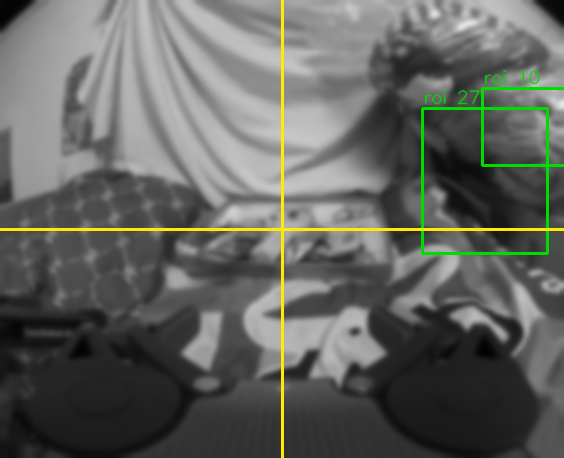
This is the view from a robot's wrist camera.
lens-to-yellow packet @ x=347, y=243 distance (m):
0.40
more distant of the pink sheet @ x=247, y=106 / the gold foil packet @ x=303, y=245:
pink sheet
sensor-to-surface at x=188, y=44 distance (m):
0.52
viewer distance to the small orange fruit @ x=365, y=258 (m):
0.37
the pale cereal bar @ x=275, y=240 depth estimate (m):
0.42
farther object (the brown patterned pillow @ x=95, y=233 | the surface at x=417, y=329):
brown patterned pillow @ x=95, y=233
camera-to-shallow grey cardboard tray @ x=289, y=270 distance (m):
0.38
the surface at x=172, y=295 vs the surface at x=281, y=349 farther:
surface at x=172, y=295
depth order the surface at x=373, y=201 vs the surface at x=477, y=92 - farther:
surface at x=373, y=201
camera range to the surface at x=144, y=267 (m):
0.40
